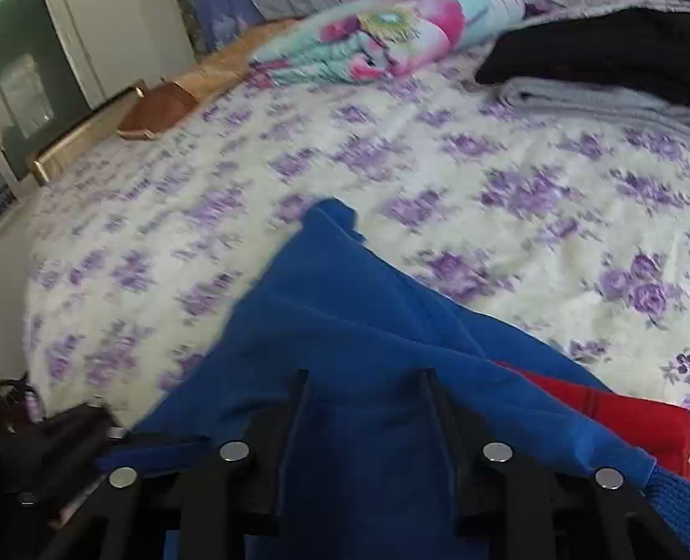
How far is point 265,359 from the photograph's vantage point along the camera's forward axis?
0.16 meters

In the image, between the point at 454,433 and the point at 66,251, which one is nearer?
the point at 454,433

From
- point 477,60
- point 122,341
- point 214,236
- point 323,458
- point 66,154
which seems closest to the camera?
point 323,458

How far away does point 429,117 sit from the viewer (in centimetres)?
36.9

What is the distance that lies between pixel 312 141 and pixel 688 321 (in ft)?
1.19

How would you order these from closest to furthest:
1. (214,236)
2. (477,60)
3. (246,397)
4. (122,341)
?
(246,397), (122,341), (214,236), (477,60)

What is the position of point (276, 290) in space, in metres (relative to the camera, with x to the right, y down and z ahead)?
(-0.035, 0.005, 0.190)

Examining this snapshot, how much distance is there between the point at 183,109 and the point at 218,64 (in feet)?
0.54

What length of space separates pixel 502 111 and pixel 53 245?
605 millimetres

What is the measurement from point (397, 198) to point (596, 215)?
0.14 meters

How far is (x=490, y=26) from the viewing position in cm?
52.2

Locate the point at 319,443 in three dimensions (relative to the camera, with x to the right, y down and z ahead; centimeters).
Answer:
(-1.0, 5.8, 12.5)

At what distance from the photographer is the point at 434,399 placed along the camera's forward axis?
98 millimetres

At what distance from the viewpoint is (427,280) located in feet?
0.69

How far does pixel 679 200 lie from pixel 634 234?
66 millimetres

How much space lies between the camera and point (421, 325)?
0.15 m

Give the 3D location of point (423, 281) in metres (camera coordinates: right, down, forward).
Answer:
(0.044, 0.001, 0.210)

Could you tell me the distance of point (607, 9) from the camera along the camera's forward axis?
0.39 metres

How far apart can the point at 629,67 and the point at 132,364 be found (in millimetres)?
495

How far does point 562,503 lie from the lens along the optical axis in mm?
59

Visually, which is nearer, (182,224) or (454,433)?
(454,433)

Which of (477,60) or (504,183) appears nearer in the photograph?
(504,183)

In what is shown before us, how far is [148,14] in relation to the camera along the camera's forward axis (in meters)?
1.26
